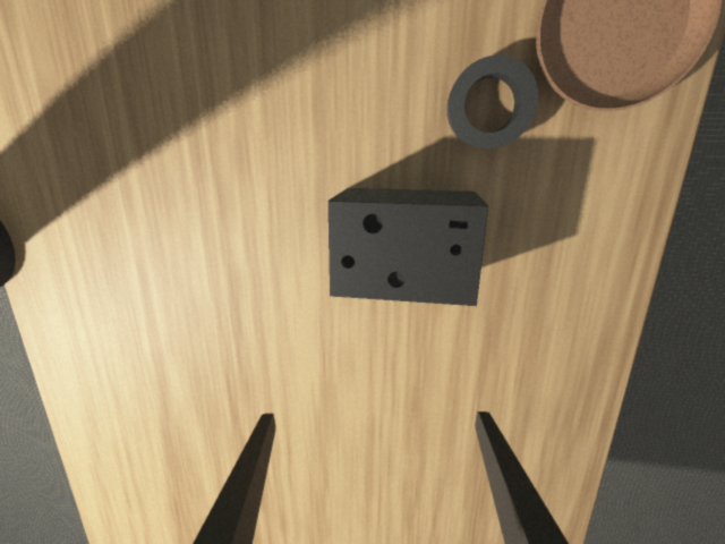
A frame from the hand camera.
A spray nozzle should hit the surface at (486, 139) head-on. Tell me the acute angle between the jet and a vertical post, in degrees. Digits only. 0
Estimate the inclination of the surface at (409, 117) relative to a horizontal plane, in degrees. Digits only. 0
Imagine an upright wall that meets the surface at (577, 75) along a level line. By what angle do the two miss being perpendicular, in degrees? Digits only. 0
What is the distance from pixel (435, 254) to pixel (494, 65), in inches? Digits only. 4
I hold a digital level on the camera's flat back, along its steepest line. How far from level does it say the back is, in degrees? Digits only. 21
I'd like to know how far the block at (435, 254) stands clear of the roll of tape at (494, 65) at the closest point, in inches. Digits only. 1
